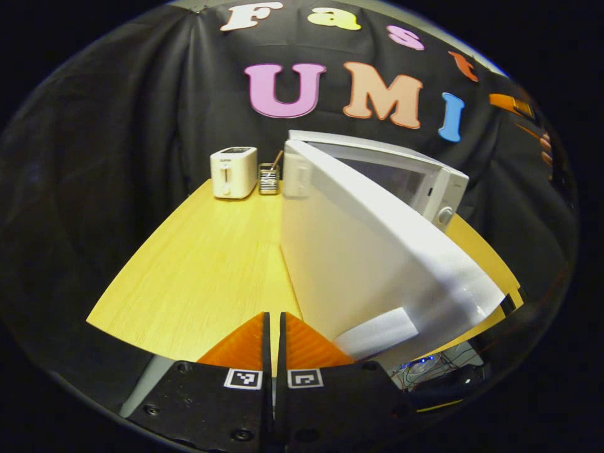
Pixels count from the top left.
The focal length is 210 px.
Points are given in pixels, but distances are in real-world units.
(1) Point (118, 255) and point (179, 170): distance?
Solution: Roughly 0.466 m.
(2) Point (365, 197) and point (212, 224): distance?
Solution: Roughly 0.428 m.
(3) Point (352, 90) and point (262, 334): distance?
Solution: Roughly 0.844 m.
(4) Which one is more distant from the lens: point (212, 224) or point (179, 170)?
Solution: Point (179, 170).
